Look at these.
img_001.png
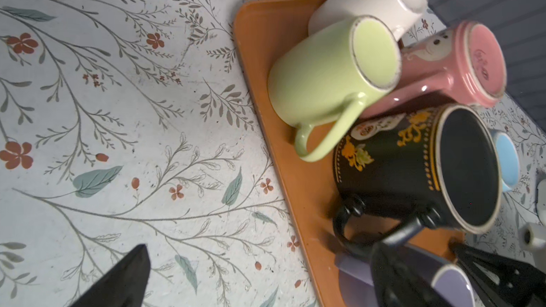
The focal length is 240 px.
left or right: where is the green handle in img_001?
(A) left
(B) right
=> B
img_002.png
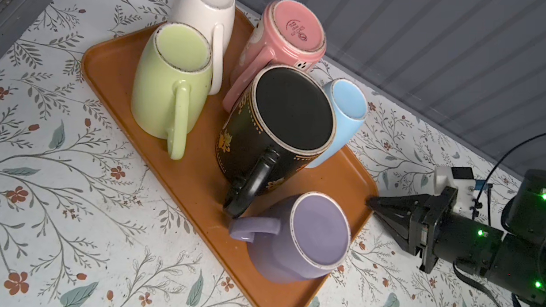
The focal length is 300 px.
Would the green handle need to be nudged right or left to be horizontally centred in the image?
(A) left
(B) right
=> B
